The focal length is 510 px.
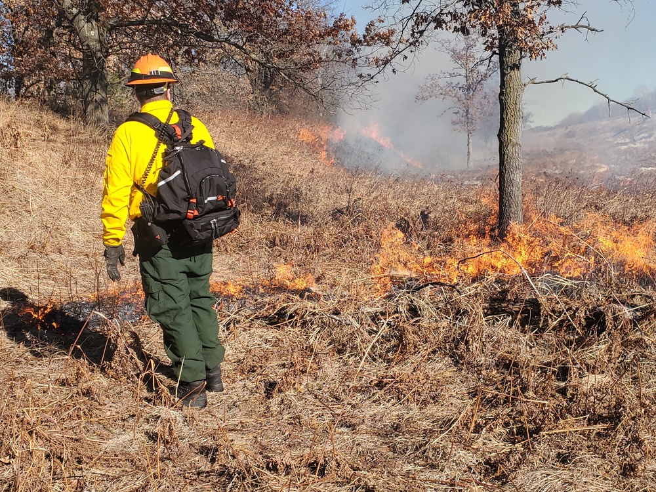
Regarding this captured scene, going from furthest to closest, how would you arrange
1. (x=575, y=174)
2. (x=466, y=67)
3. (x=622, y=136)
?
(x=622, y=136) → (x=466, y=67) → (x=575, y=174)

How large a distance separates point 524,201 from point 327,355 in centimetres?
597

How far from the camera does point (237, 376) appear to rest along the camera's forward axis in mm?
3900

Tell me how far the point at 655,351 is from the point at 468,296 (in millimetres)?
1403

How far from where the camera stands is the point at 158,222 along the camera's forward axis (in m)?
3.25

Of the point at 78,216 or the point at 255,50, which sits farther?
the point at 255,50

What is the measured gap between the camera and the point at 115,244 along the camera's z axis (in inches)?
131

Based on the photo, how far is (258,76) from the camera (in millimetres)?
23375

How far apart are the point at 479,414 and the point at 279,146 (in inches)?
630

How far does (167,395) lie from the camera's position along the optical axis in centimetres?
345

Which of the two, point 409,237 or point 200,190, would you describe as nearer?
point 200,190

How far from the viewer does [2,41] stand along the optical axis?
1084 centimetres

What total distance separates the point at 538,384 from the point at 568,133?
39.6 meters

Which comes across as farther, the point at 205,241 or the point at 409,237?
the point at 409,237

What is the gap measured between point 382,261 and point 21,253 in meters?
4.48

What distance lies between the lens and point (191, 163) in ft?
10.5

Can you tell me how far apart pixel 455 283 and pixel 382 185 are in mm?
7451

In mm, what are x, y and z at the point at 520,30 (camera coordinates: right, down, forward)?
(2231, -2498, 5867)

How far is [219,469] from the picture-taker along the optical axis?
279cm

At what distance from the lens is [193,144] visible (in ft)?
10.9

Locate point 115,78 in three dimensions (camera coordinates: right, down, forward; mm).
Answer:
(-6038, -4754, 14359)

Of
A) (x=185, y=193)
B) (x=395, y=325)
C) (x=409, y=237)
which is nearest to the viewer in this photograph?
(x=185, y=193)

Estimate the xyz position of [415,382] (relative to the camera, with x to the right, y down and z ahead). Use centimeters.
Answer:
(64, 100, 368)
